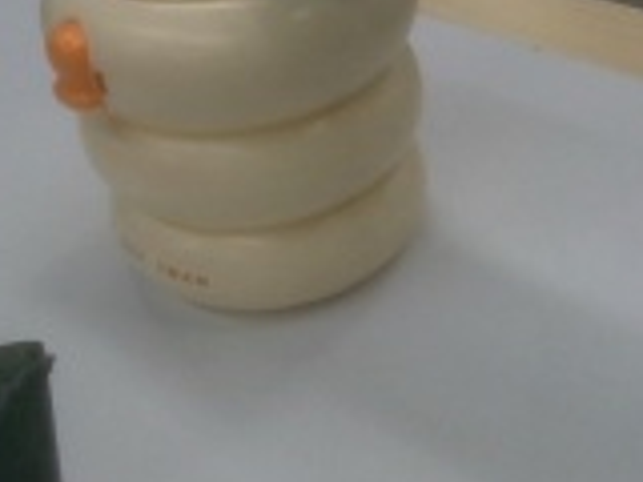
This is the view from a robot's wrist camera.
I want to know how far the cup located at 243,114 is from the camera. About 22.8 cm
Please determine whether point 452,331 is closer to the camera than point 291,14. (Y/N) N
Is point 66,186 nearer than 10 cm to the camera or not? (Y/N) N
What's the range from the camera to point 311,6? About 22.3 cm
